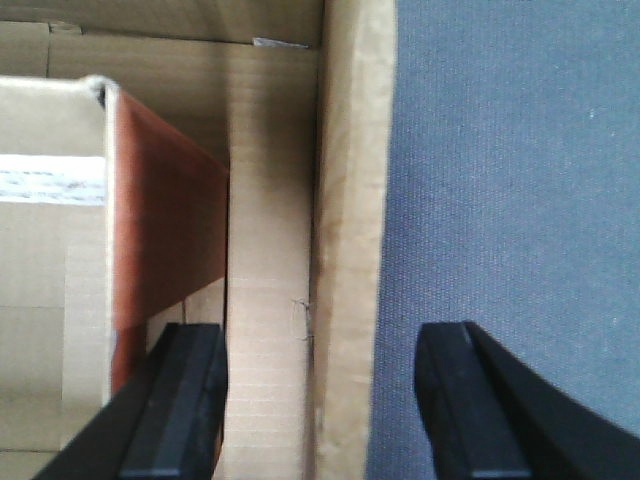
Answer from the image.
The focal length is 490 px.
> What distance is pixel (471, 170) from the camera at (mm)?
261
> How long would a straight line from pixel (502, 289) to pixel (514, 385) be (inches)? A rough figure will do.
8
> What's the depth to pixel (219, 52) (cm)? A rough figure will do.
26
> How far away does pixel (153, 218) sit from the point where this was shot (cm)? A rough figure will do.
12
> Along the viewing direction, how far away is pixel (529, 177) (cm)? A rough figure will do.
26
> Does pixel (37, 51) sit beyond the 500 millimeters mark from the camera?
No.
